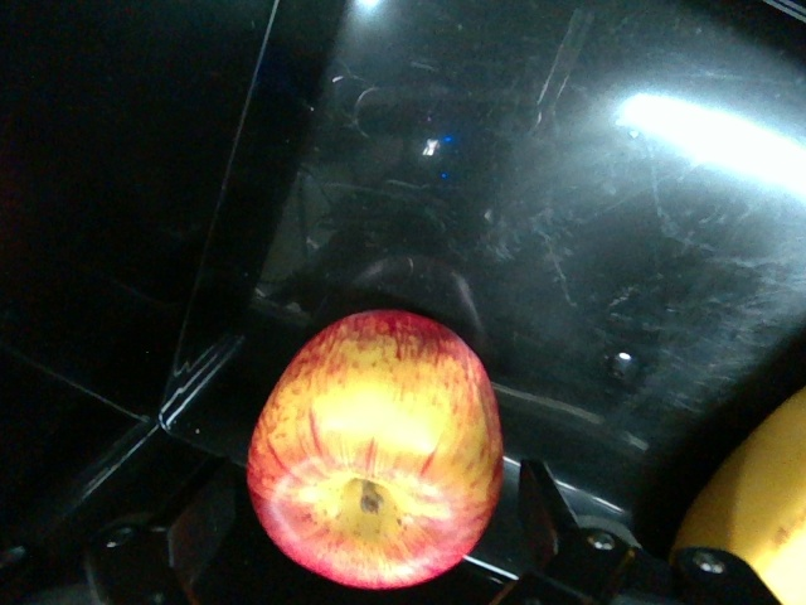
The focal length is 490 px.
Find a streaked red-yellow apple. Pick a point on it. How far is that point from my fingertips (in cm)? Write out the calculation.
Where the fingertips would meet: pixel (376, 492), depth ≈ 16.4 cm
Streaked red-yellow apple: pixel (375, 449), depth ≈ 11.1 cm
Forward = object depth - fingertip depth = 11.1 - 16.4 = -5.3 cm
Right of the fingertips ≈ 0.3 cm
Down from the fingertips ≈ -3.0 cm
Straight-line distance = sqrt(forward^2 + right^2 + down^2) = sqrt((-5.3)^2 + 0.3^2 + (-3.0)^2) = 6.1 cm
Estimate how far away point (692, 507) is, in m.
0.184
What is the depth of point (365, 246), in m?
0.166
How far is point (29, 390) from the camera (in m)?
0.117
